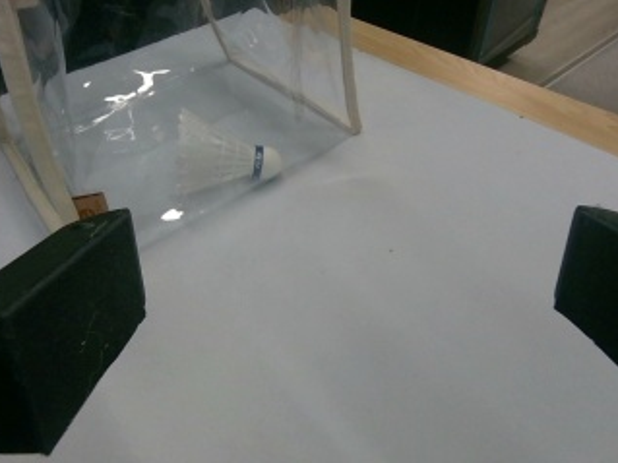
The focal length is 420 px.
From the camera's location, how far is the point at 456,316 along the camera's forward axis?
24.7cm

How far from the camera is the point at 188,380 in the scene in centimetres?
23.2

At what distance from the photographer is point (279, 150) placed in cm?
36.6

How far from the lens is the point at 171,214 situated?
0.319 meters

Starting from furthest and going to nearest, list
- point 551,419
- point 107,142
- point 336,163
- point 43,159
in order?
point 107,142 > point 336,163 > point 43,159 > point 551,419

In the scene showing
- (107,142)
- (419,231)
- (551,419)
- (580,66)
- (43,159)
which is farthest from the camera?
(580,66)

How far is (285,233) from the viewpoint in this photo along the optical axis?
300mm

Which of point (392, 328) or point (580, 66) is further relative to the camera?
point (580, 66)

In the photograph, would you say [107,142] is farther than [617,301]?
Yes

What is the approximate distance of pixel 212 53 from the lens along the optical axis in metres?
0.497

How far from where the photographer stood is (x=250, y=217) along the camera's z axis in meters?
0.313

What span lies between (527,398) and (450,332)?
5.0 cm

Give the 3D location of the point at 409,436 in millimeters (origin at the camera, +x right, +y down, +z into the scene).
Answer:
(50, 101, 205)

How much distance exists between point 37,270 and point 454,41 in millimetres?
1749

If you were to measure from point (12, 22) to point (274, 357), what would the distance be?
206 millimetres

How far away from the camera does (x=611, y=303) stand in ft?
0.252

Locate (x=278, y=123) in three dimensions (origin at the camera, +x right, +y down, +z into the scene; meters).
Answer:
(-0.029, -0.101, 0.394)

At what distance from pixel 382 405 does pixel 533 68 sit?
208.7 centimetres

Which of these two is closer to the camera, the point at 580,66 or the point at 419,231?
the point at 419,231

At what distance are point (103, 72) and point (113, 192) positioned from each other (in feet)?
0.685

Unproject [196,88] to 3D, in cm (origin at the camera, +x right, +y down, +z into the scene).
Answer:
(-11.9, -15.2, 44.8)

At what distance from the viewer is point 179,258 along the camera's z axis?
0.952ft

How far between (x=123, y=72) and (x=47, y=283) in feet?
1.575
